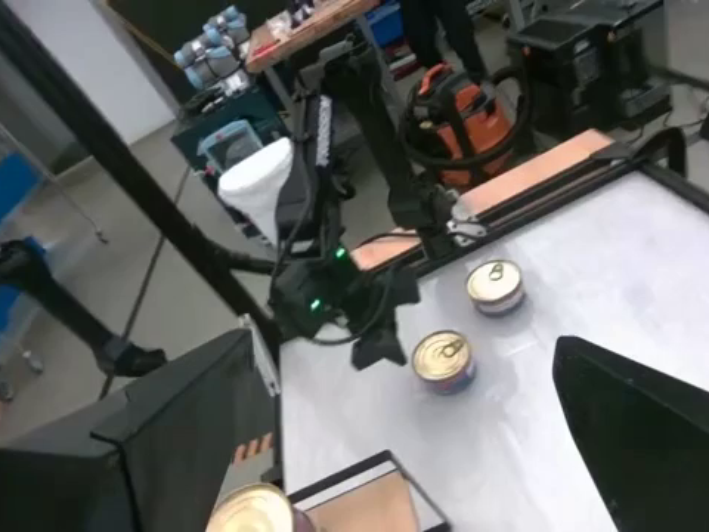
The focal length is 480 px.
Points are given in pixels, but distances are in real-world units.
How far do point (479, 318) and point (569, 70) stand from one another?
1.90m

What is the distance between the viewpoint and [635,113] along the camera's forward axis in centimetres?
223.1

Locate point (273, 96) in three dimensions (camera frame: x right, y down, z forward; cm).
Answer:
(-48.2, -101.7, 288.4)

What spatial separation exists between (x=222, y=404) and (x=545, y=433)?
1.868 ft

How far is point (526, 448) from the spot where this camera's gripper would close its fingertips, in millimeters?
533

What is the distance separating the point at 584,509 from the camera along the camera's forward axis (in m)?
0.49

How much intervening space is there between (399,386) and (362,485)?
0.27m

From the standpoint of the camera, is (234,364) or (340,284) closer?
(234,364)

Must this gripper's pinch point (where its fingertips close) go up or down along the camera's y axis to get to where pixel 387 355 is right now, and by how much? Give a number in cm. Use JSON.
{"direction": "down", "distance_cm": 8.9}

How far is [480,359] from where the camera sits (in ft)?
2.26

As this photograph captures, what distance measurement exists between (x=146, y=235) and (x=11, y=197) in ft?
3.64

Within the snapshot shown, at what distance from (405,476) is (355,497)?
0.173ft

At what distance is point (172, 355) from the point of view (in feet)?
8.88

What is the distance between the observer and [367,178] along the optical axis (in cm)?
312.7

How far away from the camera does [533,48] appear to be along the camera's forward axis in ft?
7.45

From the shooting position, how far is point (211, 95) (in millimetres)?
2865

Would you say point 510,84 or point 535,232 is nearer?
point 535,232

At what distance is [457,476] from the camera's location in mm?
580

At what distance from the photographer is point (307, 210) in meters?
0.56

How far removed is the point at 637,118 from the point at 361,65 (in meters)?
2.15

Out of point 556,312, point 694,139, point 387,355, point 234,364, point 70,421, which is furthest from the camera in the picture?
point 694,139

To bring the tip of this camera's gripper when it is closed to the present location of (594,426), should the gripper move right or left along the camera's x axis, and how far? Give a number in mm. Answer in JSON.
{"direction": "right", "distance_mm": 33}

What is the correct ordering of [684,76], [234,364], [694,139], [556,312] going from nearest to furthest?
[234,364], [556,312], [694,139], [684,76]

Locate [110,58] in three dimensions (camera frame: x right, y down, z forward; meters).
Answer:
(-2.510, -2.132, 4.936)

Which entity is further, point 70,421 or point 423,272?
point 423,272

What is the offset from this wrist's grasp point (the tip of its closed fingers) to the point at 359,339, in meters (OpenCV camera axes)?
(-0.006, 0.070, 0.476)

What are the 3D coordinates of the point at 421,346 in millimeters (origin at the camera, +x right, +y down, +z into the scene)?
(99, 119, 701)
